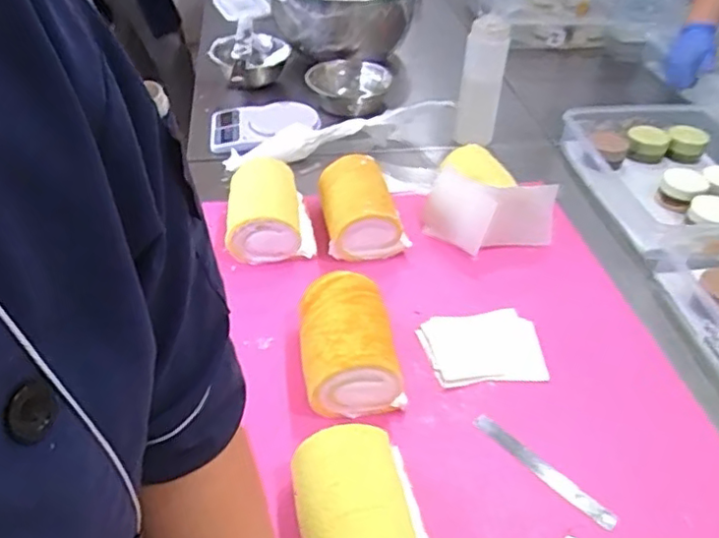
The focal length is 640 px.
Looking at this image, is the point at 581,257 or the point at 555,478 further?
the point at 581,257

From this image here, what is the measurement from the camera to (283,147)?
42.92 inches

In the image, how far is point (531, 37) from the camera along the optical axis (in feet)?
4.652

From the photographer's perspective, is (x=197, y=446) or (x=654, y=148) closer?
(x=197, y=446)

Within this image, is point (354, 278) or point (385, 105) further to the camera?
point (385, 105)

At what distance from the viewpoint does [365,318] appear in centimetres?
69.8

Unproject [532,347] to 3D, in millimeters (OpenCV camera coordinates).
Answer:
(210, 96, 780)

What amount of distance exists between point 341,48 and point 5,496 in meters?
1.208

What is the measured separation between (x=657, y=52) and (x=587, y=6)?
240mm

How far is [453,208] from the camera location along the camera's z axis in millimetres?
931

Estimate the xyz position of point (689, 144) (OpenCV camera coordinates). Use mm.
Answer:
(560, -212, 1113)

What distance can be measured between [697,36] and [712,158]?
1.130ft

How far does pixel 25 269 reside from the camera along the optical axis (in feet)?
0.691

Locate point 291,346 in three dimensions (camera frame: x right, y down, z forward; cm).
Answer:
(-8.4, 9.6, 78.1)

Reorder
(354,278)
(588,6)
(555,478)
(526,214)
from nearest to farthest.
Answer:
(555,478)
(354,278)
(526,214)
(588,6)

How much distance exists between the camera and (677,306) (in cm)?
84.1

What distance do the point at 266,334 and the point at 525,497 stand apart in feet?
1.186

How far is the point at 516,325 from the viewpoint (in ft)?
2.666

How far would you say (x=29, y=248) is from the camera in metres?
0.210

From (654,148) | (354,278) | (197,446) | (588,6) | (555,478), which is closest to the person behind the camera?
(197,446)

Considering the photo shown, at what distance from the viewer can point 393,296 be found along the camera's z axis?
2.758 ft

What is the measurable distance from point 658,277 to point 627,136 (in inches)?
12.78

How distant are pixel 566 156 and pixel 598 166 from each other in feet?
0.190
